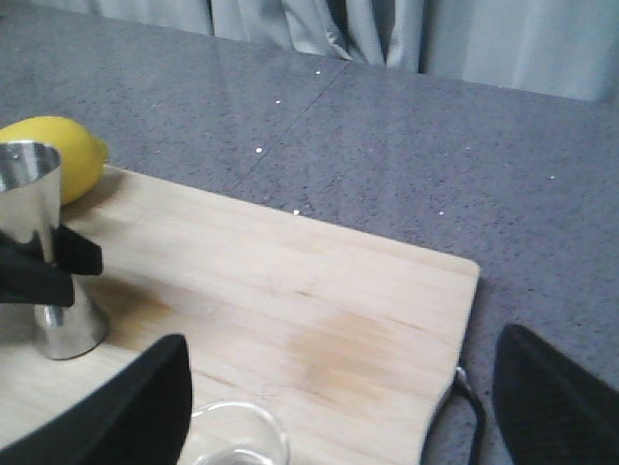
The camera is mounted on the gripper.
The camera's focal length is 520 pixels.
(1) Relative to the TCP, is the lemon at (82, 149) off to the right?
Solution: No.
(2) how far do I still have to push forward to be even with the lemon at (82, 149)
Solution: That'd be 28.0 centimeters.
